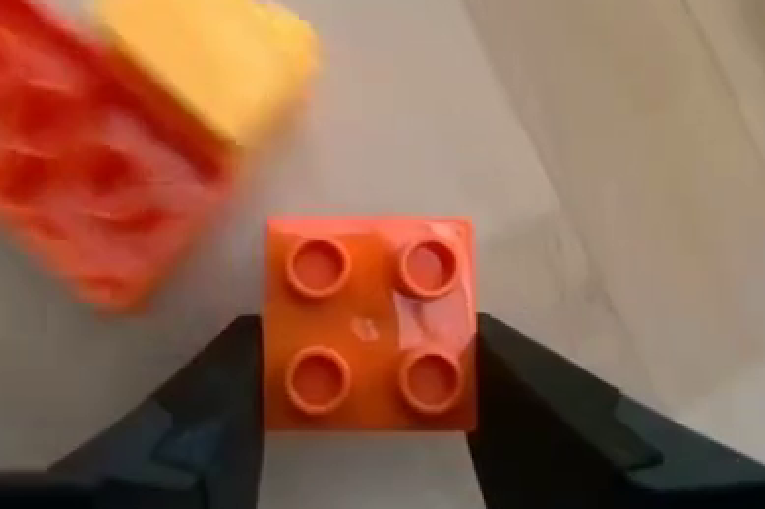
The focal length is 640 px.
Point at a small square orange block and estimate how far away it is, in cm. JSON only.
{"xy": [372, 319], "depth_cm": 9.2}
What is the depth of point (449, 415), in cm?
9.1
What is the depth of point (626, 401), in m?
0.07
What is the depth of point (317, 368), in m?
0.09
